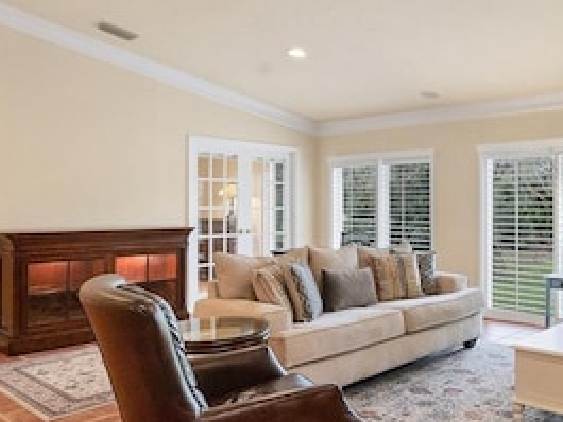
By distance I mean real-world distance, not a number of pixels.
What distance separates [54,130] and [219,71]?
5.44 feet

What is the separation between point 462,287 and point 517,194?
1.52m

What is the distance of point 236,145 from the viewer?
7136 millimetres

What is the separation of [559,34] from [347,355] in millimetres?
2884

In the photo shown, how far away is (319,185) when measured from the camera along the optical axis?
7803 millimetres

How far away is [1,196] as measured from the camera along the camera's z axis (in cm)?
574

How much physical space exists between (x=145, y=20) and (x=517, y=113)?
12.1 feet

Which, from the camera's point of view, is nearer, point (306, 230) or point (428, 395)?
point (428, 395)

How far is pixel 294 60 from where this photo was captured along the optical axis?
556 cm

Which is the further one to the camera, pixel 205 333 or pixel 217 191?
pixel 217 191

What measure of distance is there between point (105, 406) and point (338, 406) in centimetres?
226

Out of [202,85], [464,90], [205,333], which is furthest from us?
[202,85]

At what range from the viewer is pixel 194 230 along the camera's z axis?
6.33 meters

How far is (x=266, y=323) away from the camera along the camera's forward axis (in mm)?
3447

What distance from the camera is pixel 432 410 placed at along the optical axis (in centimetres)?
337

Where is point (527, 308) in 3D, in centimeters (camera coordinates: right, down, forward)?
(259, 104, 545)

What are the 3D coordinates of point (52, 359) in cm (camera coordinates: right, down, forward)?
(-177, 121, 517)

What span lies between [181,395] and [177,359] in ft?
0.39

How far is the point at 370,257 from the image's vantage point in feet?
15.4

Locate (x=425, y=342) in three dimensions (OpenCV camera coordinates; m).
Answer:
(1.13, 1.03, 4.20)

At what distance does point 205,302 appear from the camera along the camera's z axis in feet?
13.5

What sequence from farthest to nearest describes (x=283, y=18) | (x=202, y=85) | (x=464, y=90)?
(x=202, y=85) > (x=464, y=90) > (x=283, y=18)

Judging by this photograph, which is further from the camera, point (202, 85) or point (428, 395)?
point (202, 85)
